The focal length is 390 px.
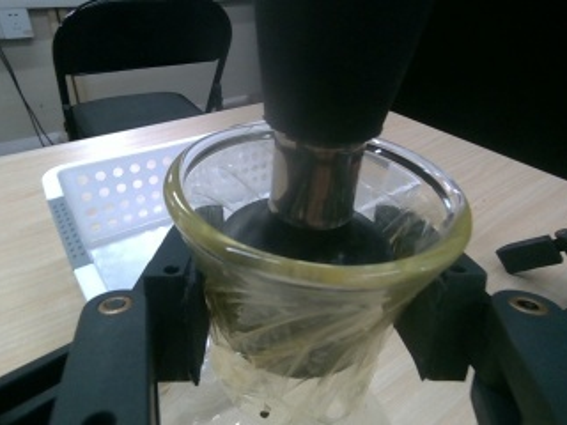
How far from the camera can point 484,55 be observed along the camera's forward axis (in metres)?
0.92

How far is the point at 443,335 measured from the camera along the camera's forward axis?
0.256ft

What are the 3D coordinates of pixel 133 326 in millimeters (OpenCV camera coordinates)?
(-25, 19, 61)

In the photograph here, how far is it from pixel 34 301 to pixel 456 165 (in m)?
0.47

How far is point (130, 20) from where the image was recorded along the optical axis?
82.8cm

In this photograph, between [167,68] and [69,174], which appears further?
[167,68]

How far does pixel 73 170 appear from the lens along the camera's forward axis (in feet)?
0.94

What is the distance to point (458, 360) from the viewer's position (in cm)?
8.0

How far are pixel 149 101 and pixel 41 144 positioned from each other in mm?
533

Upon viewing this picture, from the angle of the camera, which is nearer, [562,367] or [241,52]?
[562,367]

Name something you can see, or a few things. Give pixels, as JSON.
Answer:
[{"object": "glass cup", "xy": [318, 293]}, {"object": "black tamper", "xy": [330, 98]}]

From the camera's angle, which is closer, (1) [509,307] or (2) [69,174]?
(1) [509,307]

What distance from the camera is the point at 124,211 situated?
1.068 feet

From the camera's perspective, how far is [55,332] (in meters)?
0.25

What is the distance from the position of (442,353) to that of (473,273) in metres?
0.02

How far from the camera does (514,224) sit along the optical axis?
0.40 metres

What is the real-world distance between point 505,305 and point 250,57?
2.02 meters

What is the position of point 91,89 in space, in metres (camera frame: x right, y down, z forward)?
(-0.738, -0.472, 1.425)
